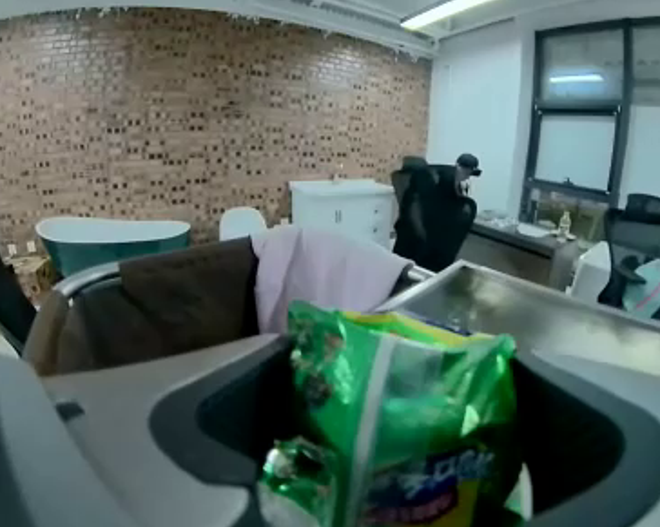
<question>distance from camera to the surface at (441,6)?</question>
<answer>Roughly 4.8ft.</answer>
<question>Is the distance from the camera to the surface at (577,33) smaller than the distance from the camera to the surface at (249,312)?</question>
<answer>no</answer>
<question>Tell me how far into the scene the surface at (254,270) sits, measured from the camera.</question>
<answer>Looks like 1.7ft.</answer>
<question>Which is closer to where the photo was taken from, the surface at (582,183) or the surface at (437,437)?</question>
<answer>Closer: the surface at (437,437)</answer>
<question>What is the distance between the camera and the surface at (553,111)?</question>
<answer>It's about 6.0ft away.</answer>
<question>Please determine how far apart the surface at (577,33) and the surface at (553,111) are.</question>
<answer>Close to 2.8ft.</answer>
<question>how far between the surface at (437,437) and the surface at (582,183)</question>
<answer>Estimated: 9.6ft.</answer>
